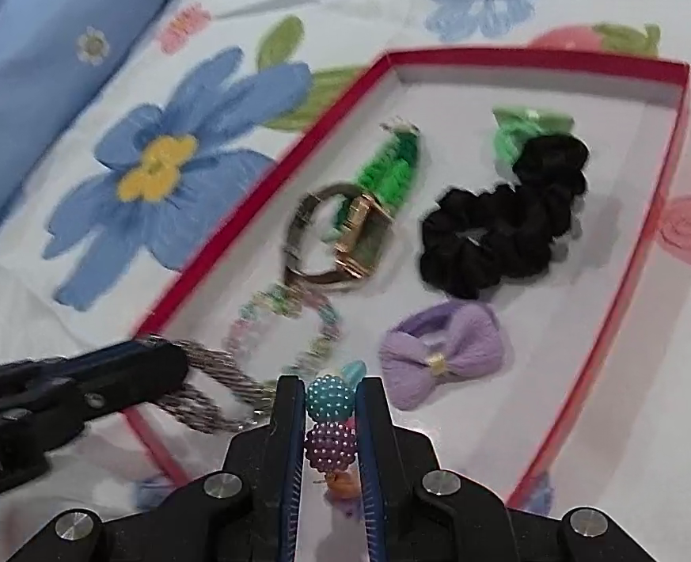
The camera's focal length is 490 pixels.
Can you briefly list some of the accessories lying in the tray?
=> Watch, beaded bracelet, bow, dark scrunchies, green accessories
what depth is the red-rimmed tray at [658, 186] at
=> Its depth is about 157 mm.
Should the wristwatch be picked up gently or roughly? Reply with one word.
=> Gently
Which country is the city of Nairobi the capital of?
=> Nairobi is the capital of Kenya.
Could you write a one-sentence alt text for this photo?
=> A black gripper holds beaded balls over a shallow tray of hair accessories and a watch on a floral cloth.
